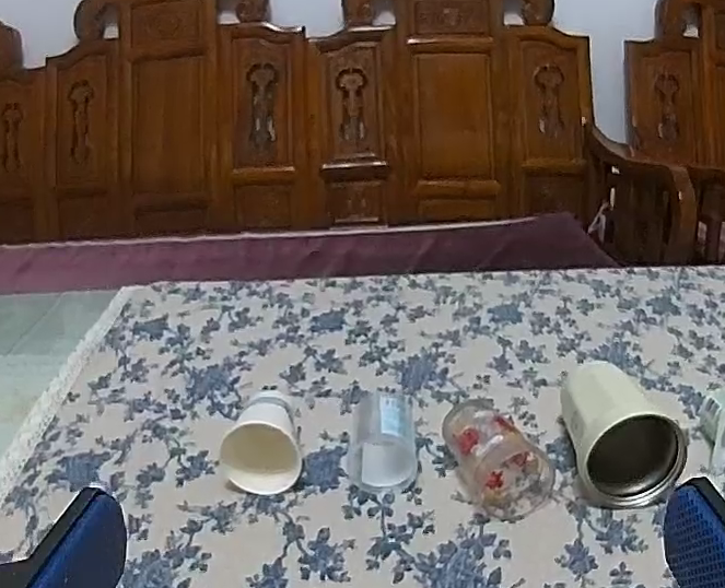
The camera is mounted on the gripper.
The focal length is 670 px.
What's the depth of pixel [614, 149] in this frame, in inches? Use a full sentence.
Seen from the camera, pixel [614, 149] lies at a depth of 55.3 inches.
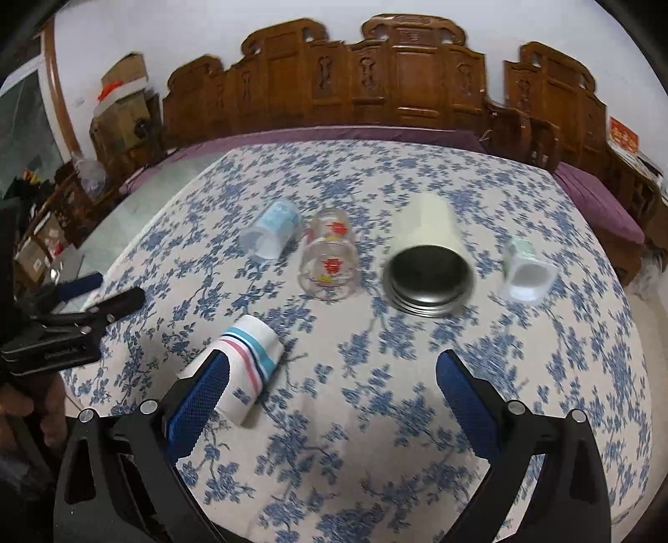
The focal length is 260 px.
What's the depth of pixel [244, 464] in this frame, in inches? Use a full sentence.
Seen from the camera, pixel [244, 464] lies at a depth of 6.9 inches.
